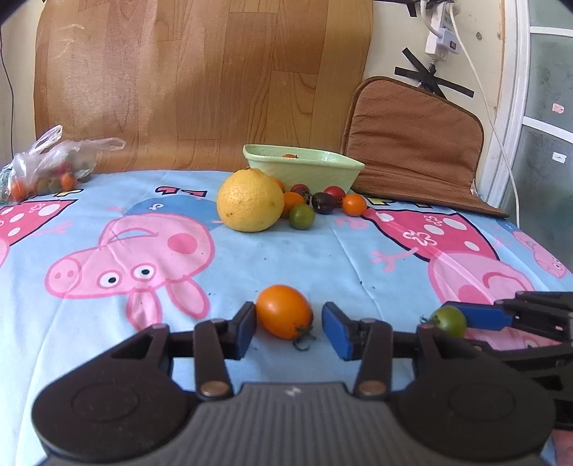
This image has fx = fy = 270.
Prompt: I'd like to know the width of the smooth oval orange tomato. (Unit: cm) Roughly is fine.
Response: approx. 4 centimeters

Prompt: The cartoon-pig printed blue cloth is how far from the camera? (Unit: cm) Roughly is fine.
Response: approx. 24 centimeters

